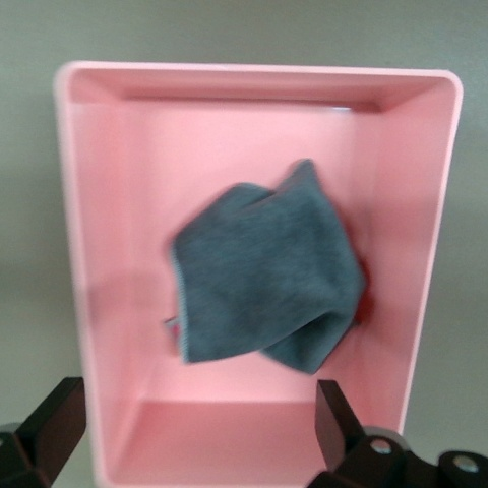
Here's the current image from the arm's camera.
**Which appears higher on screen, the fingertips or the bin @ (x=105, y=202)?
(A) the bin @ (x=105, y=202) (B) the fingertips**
(A)

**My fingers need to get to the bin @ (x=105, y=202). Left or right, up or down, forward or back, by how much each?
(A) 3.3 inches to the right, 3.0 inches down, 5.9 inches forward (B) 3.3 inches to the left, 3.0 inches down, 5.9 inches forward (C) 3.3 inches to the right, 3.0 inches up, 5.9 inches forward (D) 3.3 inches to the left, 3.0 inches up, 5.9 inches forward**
(D)

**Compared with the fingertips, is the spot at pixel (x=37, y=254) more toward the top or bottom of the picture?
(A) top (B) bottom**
(A)

